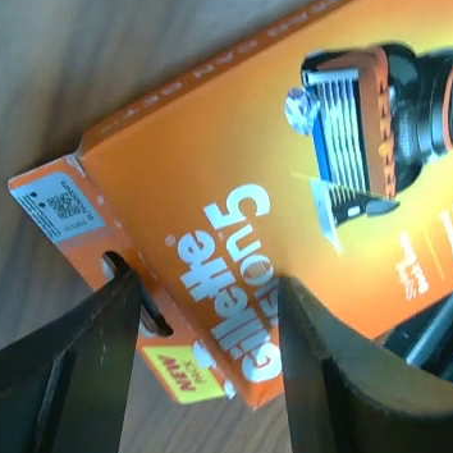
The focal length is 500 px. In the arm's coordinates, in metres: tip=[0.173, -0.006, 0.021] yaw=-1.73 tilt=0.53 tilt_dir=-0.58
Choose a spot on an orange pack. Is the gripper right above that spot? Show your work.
Orange pack: at (426, 119)
Where the gripper would land: (207, 292)
Gap right in the image ≈ 0.061 m
Gap up in the image ≈ 0.050 m
Image right, in the arm's axes = (cos(yaw), sin(yaw)) = (cos(-1.73), sin(-1.73)) = (-0.159, -0.987)
Image up, in the arm's axes = (-sin(yaw), cos(yaw)) = (0.987, -0.159)
Move = gap right · image right + gap up · image up = 0.061 · (-0.159, -0.987) + 0.050 · (0.987, -0.159) = (0.040, -0.068) m
New position = tip + move = (0.173, -0.006) + (0.040, -0.068) = (0.213, -0.074) m
Length of the move = √(0.040² + (-0.068)²) = 0.079 m
Lined up (within 0.02 m)? 0.079 ≥ 0.02, so no
